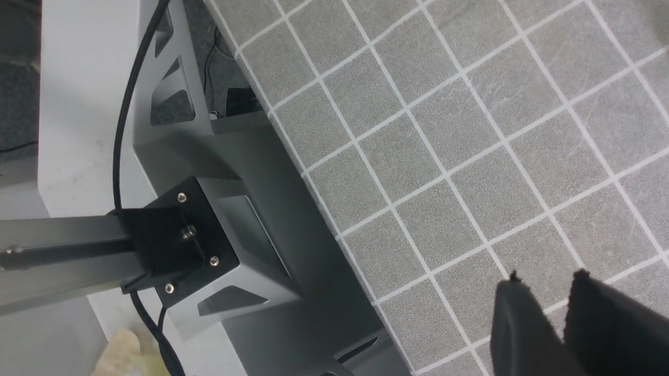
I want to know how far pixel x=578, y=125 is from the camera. 0.281 meters
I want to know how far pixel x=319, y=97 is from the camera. 0.331 meters
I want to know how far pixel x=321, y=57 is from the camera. 0.331 meters
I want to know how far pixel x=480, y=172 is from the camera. 0.298 meters
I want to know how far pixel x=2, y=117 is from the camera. 1.485 meters
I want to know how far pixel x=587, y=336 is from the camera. 0.095 meters
